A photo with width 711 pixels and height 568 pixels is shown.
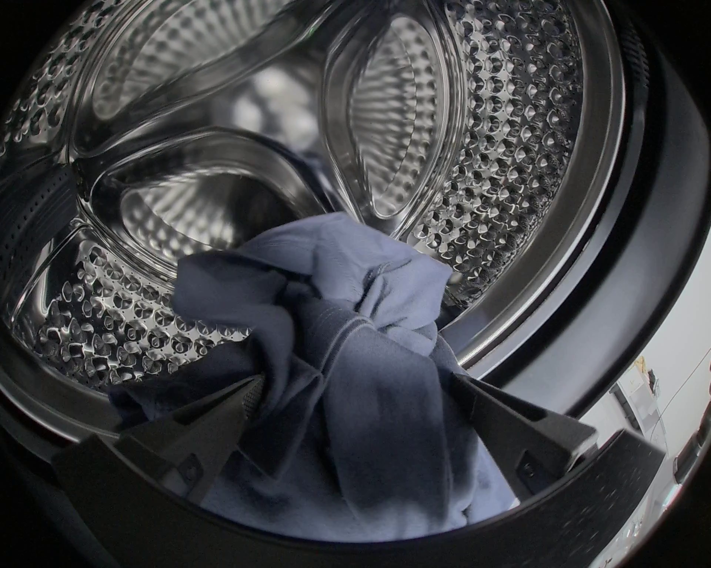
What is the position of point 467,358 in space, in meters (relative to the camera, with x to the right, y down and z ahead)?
(0.179, 0.118, 0.266)

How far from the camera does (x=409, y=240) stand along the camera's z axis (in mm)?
317

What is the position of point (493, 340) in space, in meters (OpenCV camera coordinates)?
(0.201, 0.083, 0.236)

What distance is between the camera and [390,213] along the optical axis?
11.67 inches

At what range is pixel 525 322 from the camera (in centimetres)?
20.0

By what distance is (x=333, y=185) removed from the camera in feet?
0.72

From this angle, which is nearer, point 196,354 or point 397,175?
point 196,354

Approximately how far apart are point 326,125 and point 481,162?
211 millimetres

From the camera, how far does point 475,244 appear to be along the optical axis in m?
0.24

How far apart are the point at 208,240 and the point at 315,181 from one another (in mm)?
147

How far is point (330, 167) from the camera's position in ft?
0.66

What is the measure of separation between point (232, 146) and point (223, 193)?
0.189 ft

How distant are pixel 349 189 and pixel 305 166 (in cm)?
6.4

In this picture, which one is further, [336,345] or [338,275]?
[338,275]

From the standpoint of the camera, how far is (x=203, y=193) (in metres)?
0.17

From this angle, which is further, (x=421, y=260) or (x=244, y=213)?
(x=244, y=213)

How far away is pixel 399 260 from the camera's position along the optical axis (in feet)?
0.41

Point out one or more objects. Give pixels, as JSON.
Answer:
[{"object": "drum", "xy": [511, 139]}]
